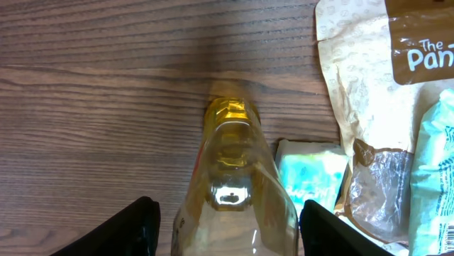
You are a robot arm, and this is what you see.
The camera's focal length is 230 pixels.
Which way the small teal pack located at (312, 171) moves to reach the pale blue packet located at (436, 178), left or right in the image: right.
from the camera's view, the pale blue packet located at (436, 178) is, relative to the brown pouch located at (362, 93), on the right.
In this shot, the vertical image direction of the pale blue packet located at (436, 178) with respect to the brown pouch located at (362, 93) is down.
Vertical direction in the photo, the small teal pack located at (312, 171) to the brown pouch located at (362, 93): up.
